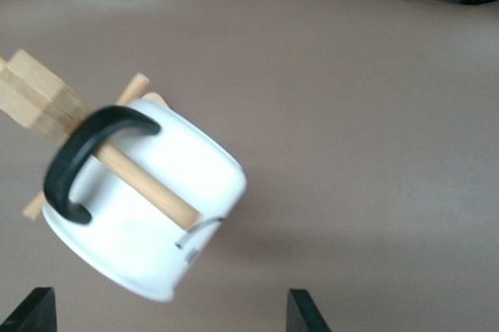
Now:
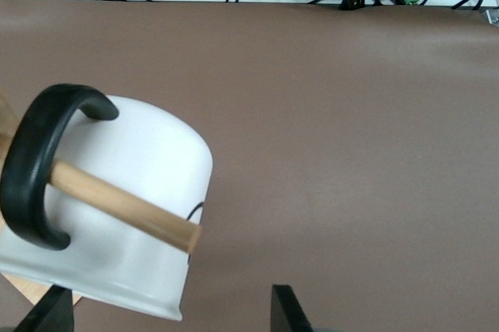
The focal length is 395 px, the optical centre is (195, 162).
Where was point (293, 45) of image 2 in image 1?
[396, 41]
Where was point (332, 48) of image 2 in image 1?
[441, 47]
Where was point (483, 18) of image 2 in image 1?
out of view
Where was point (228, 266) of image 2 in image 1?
[285, 252]
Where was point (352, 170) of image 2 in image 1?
[438, 181]
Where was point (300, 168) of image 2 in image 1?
[378, 170]
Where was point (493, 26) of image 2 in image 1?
out of view
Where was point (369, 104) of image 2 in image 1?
[475, 113]
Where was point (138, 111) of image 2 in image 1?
moved
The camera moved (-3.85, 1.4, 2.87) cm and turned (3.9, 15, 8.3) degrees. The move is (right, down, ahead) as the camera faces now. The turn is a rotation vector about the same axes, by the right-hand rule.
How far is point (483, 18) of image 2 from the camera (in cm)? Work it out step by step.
Same point in image 1: out of view, so can't triangulate
Depth by eye ~ 64.0 cm
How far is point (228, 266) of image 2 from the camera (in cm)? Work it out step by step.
Same point in image 1: (285, 252)
Lens distortion: small
Corrected for the turn = (285, 252) rotated by (-3.9, -15, -8.3) degrees = (195, 271)
Parallax in x = 195 - 228 = -33 px
Pixels from centre = 195 - 195 = 0 px
Depth = (focal length * move right - pixels from centre * move ahead) / parallax = (395 * (-3.85) - 0 * 2.87) / (-33) = (-1520.75 - 0) / (-33) = -1520.75 / (-33) = 46.1 cm
